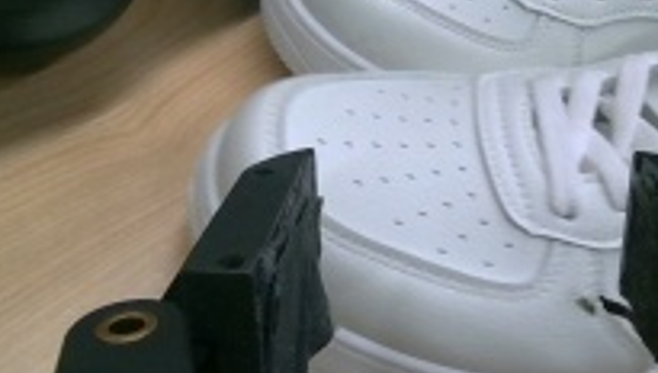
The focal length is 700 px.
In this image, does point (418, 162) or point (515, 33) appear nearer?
point (418, 162)

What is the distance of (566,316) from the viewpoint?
175mm

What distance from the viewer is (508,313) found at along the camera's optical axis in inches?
6.87

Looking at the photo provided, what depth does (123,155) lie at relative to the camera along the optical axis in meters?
0.238

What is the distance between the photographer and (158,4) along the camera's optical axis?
27.9 cm

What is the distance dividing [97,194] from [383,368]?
106 mm

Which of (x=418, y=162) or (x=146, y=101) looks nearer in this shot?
(x=418, y=162)

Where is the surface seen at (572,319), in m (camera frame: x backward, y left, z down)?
(-0.175, -0.064, 0.035)

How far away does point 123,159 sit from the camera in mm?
237

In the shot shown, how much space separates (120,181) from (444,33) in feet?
0.385

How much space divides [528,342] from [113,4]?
16.4 centimetres

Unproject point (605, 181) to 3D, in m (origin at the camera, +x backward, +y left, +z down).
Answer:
(-0.179, -0.074, -0.001)

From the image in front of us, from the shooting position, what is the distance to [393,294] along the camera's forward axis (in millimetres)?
178

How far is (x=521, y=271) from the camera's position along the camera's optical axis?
0.175 metres

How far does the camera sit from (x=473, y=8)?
9.36 inches

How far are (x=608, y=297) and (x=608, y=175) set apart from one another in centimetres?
3.2
